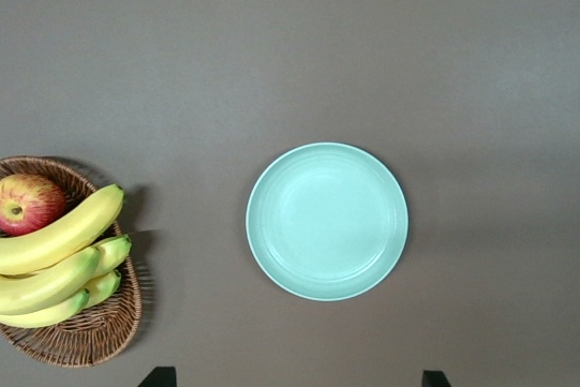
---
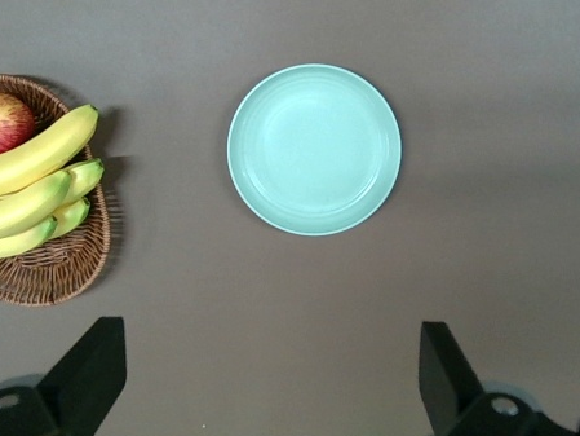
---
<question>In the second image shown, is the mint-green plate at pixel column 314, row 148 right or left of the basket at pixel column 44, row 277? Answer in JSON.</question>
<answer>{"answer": "right"}</answer>
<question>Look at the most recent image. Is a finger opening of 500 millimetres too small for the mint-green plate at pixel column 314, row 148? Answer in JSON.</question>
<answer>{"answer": false}</answer>
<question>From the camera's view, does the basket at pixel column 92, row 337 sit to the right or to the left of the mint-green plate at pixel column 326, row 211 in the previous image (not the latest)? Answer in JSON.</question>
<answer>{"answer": "left"}</answer>
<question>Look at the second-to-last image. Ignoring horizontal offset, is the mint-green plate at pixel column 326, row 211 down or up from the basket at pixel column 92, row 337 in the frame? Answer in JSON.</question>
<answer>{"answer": "up"}</answer>
